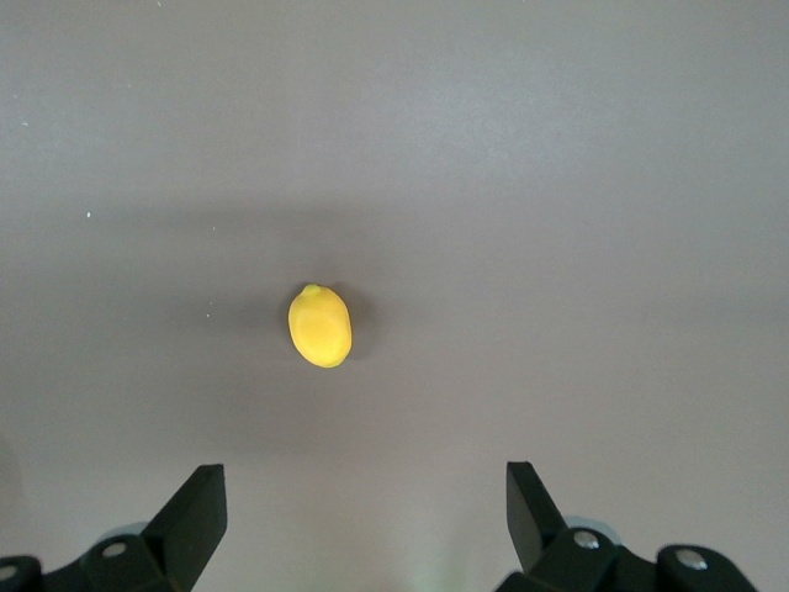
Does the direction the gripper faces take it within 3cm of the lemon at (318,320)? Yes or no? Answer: no
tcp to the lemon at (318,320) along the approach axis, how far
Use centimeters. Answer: 32.0
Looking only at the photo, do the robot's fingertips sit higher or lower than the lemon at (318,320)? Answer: lower
